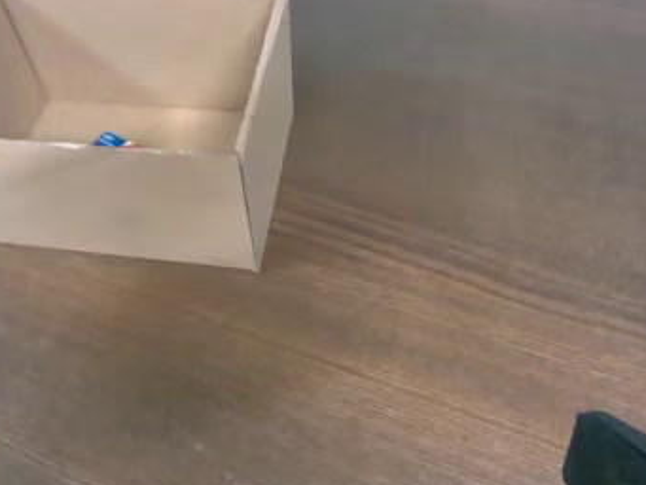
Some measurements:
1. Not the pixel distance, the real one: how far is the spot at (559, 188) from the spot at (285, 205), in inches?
approximately 6.8 inches
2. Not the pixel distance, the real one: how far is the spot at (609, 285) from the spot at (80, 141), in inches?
approximately 13.8 inches
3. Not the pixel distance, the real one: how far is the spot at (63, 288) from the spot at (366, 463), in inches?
approximately 7.8 inches
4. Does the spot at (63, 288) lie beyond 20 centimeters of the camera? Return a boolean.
true
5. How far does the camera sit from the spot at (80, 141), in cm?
approximately 42.3 centimeters
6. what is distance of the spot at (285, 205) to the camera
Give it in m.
approximately 0.388 meters
